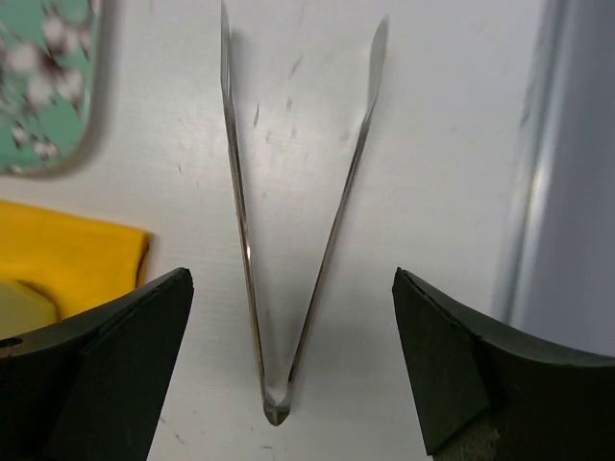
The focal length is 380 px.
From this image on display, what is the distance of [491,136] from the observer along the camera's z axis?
0.265m

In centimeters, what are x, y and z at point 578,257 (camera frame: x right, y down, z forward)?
(19.2, 1.5, 26.5)

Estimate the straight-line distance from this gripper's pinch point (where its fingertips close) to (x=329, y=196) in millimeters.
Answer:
125

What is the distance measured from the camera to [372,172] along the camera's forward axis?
264 mm

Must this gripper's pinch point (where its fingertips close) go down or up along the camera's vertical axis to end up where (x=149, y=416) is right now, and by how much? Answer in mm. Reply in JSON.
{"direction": "down", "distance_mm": 37}

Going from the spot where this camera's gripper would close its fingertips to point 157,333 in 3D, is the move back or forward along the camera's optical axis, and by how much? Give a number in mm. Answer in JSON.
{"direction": "back", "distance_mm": 34}

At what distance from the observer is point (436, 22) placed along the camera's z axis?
0.258m

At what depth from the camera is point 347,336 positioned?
272 millimetres

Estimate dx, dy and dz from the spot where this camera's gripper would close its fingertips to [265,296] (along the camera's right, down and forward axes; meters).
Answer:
(-0.024, 0.026, 0.119)

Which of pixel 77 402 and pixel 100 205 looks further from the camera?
pixel 100 205

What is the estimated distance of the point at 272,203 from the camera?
0.864 feet

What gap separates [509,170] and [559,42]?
0.319 feet

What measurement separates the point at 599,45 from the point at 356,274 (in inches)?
9.19

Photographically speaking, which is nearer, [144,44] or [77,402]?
[77,402]

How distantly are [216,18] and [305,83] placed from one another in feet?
0.241

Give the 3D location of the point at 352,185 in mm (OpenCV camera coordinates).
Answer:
(31, -35, 264)

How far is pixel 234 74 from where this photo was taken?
256mm

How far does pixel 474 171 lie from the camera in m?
0.267

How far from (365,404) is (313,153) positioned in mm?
187

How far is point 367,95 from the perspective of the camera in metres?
0.260

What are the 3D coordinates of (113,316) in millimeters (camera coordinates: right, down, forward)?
(-49, 20, 94)

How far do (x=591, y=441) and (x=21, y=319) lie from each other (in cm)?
28.0

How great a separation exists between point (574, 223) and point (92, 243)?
335 mm

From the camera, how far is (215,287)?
0.874 ft
